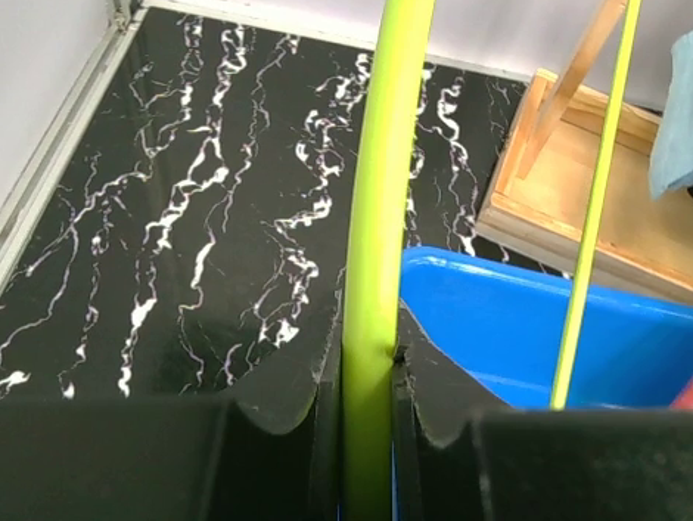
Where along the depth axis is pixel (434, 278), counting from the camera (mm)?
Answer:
about 409 mm
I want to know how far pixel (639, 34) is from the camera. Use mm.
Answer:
about 694 mm
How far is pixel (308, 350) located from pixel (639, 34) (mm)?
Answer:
about 765 mm
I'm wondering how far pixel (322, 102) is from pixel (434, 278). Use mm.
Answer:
about 326 mm
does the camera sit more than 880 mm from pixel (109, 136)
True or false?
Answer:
false
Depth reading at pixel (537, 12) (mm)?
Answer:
about 687 mm
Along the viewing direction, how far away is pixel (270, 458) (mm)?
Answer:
about 46 mm
